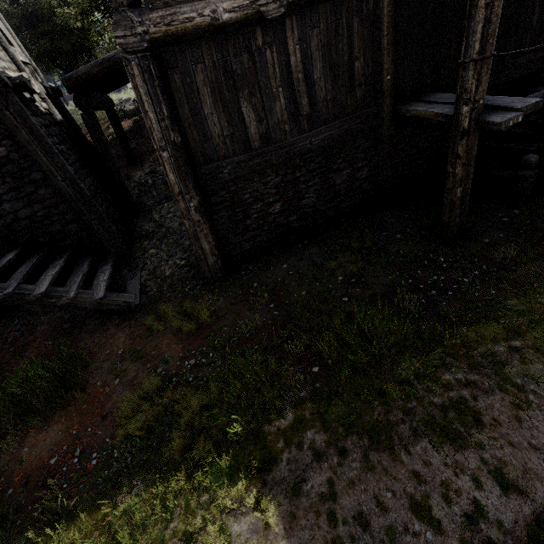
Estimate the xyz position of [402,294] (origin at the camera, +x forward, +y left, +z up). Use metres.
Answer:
(5.16, -2.47, -0.43)

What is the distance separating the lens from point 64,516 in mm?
3582

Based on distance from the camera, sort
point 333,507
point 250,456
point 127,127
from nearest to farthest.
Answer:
point 333,507 → point 250,456 → point 127,127

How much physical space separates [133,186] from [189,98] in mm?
8079

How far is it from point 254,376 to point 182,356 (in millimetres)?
1935

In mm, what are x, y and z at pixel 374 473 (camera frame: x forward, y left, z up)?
(3090, -1164, -2284)

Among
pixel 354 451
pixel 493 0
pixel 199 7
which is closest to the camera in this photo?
pixel 354 451

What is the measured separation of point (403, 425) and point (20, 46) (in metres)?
14.4

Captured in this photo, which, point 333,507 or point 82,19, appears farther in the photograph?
point 82,19

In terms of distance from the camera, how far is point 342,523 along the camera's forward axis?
9.34ft

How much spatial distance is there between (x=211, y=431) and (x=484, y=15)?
7.25 metres

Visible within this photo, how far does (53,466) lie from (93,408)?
905 mm

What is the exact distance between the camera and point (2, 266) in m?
6.13

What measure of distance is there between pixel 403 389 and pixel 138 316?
19.1 ft

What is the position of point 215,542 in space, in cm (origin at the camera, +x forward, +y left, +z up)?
(294, 61, -292)

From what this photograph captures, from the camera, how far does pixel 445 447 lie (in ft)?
10.2

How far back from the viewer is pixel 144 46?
459cm

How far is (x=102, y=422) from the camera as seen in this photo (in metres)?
4.70

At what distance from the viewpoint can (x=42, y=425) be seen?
4930 millimetres

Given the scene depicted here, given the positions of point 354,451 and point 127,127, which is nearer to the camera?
point 354,451

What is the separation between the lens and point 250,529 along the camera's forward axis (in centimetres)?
299

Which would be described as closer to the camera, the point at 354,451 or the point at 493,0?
the point at 354,451

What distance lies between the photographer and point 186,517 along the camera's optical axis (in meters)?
3.24
